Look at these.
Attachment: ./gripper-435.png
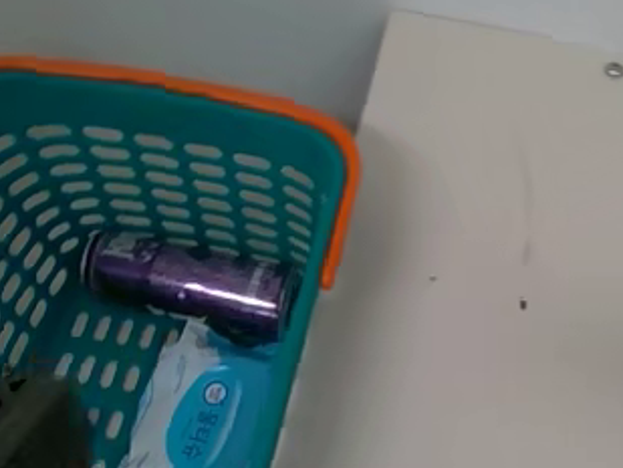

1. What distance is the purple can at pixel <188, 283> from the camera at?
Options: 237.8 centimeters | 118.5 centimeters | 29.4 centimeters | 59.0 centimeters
59.0 centimeters
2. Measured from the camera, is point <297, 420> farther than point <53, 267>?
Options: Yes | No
No
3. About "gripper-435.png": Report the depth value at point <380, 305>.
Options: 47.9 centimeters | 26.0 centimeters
47.9 centimeters
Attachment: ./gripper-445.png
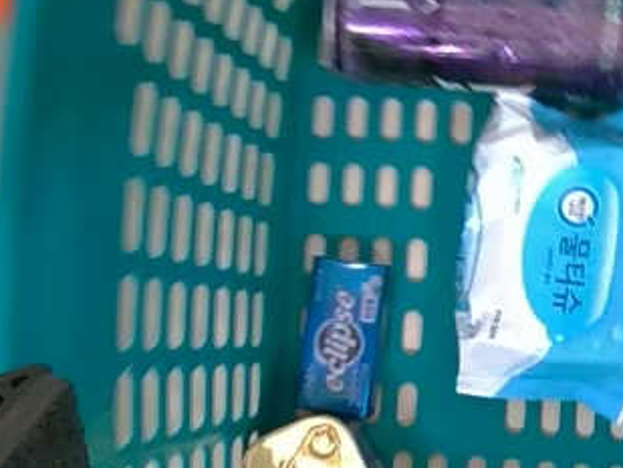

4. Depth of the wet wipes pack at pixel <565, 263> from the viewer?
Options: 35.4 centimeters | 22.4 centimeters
35.4 centimeters
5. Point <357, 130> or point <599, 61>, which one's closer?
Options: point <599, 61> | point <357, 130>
point <599, 61>
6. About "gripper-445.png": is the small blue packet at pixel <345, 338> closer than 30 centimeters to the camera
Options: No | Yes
No
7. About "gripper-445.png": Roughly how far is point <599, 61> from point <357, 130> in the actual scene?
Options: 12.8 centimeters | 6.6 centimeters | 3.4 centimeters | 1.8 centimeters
12.8 centimeters
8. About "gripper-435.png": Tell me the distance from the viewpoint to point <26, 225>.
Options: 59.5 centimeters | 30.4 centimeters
59.5 centimeters
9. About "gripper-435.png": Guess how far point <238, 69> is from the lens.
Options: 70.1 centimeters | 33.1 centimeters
70.1 centimeters
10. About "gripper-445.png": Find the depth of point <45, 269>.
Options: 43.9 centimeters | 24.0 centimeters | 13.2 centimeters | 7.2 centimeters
24.0 centimeters
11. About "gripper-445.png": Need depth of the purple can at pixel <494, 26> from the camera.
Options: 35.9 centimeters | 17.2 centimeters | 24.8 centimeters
35.9 centimeters
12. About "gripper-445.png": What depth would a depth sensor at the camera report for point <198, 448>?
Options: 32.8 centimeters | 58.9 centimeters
32.8 centimeters
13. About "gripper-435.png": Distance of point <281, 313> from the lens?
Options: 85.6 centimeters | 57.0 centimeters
57.0 centimeters
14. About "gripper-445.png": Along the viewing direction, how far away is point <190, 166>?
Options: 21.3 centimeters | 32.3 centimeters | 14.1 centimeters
32.3 centimeters
